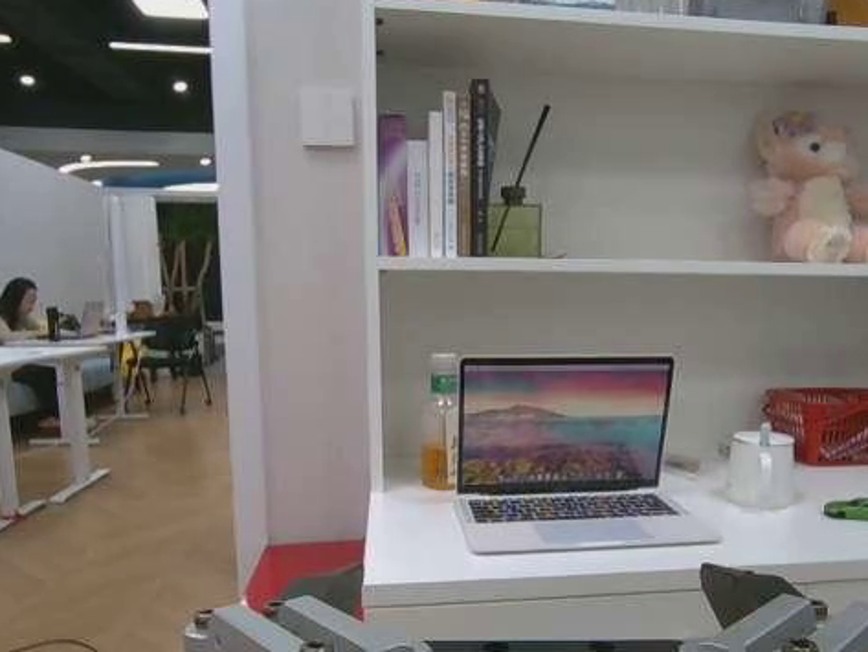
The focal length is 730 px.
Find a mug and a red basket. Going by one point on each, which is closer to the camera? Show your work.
Mug: at (760, 480), depth ≈ 100.4 cm
Red basket: at (843, 428), depth ≈ 124.2 cm
Compare the depths: 100.4 < 124.2
Closer: mug
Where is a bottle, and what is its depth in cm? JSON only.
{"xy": [439, 443], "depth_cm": 108.6}
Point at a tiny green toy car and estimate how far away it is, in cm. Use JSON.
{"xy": [863, 507], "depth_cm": 96.0}
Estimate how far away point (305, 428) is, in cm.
129.6
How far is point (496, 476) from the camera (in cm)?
102.5
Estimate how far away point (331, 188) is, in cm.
123.1
